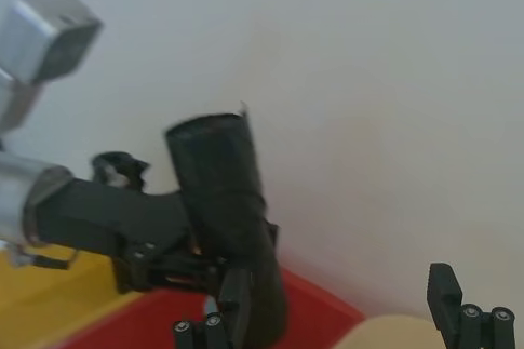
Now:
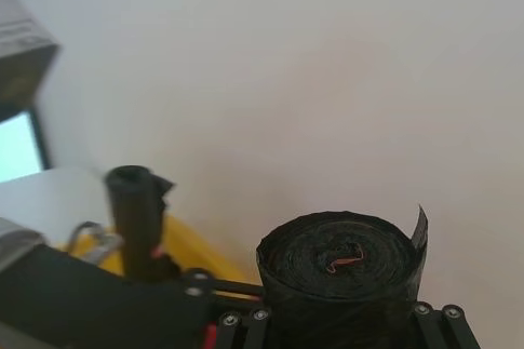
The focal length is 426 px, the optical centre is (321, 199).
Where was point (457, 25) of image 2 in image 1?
[356, 16]
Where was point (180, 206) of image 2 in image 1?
hidden
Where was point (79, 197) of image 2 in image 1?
hidden
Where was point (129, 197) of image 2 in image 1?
[114, 173]
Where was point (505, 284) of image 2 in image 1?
[411, 198]
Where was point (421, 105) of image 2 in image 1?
[339, 76]
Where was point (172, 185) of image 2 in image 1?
[147, 165]
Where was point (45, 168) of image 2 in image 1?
hidden
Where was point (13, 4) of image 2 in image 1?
[73, 0]
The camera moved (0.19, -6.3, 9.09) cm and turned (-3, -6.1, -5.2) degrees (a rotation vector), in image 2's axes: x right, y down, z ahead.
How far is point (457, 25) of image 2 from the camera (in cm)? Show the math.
Same point in image 1: (356, 16)
Lens distortion: small
With the camera's turn undone = (356, 16) rotated by (3, 6.1, 5.2) degrees = (422, -8)
Disparity in x = 422 - 457 = -35 px
Pixels from centre = 422 - 321 = 101 px
Depth = (focal length * move right - pixels from centre * move ahead) / disparity = (426 * 0.19 - 101 * 9.09) / (-35) = (80.94 - 918.09) / (-35) = -837.15 / (-35) = 23.9 cm
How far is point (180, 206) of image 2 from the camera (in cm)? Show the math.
Same point in image 1: hidden, so can't triangulate
Estimated depth ~ 54.0 cm
